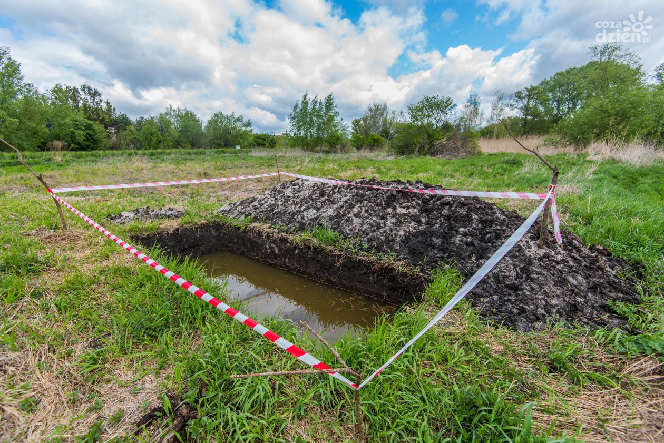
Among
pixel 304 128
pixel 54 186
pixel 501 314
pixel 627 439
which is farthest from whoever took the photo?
pixel 304 128

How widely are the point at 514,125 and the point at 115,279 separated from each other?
35.4m

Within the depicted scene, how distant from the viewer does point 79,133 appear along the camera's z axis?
99.3 ft

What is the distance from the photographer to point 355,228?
4.09 metres

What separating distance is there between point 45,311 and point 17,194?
720 cm

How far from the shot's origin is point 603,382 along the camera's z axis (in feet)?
5.76

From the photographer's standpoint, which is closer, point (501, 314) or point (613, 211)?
point (501, 314)

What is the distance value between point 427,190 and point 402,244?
1.00m

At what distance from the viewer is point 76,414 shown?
1596mm

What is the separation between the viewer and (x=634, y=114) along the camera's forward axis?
9.50 meters

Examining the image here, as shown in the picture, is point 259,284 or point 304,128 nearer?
point 259,284

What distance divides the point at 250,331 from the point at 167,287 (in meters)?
1.19

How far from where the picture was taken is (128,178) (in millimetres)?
10625

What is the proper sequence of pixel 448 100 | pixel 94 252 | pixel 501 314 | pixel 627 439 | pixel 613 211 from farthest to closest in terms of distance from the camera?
pixel 448 100 → pixel 613 211 → pixel 94 252 → pixel 501 314 → pixel 627 439

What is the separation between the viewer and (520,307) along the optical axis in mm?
2496

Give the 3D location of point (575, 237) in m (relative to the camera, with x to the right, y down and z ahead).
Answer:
(3.17, 0.21, 3.24)

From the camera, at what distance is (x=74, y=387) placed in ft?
5.78

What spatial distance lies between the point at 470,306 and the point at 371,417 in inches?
64.3

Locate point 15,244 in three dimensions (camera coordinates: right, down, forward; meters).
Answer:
(-4.17, 0.30, 3.28)

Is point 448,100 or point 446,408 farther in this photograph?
point 448,100

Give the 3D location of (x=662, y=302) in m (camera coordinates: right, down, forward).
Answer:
(3.05, 0.74, 2.30)

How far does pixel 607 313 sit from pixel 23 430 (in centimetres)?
447

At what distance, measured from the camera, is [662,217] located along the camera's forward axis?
374 cm
